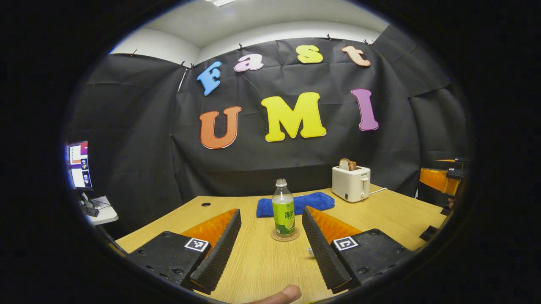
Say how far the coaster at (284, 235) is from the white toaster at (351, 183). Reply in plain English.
The actual distance between the coaster at (284, 235) and the white toaster at (351, 183) is close to 14.2 inches.
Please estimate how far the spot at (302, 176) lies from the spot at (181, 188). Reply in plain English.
Straight-line distance, the spot at (302, 176) to the spot at (181, 188): 30.7 inches.
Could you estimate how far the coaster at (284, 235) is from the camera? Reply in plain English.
Looking through the camera, the coaster at (284, 235) is about 11.9 inches away.
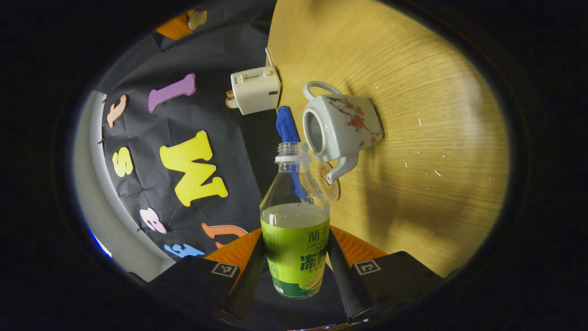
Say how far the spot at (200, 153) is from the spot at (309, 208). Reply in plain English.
The actual distance between the spot at (200, 153) and the spot at (309, 208) is close to 23.6 inches.
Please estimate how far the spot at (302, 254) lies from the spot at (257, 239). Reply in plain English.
Straight-line distance, the spot at (302, 254) to the spot at (257, 239): 1.6 inches.
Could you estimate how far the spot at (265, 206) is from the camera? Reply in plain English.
Looking through the camera, the spot at (265, 206) is about 4.2 inches away.
